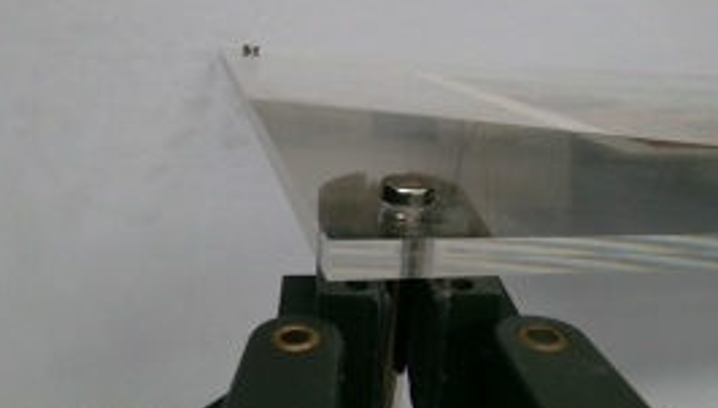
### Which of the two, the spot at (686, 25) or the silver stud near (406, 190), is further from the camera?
the spot at (686, 25)

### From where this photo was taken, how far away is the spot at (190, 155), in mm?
236 mm

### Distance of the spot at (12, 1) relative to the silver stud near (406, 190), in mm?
299 mm

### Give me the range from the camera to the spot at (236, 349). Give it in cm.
17.5 cm

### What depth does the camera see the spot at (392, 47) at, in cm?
33.5 cm

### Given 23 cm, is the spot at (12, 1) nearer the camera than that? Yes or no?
no

